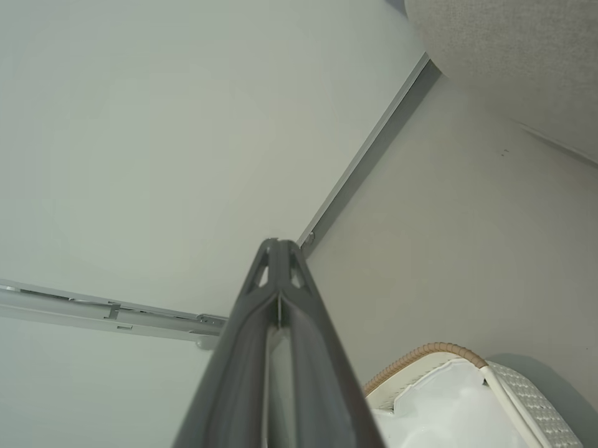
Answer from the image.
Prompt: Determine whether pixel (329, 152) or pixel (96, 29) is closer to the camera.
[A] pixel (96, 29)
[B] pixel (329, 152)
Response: A

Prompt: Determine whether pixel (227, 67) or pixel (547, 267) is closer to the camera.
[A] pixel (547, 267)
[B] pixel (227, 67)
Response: A

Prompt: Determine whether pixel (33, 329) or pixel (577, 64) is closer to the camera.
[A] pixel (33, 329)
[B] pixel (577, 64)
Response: B

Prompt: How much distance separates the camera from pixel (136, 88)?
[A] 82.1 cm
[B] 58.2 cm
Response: B

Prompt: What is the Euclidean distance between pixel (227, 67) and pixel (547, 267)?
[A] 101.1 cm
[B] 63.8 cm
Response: B

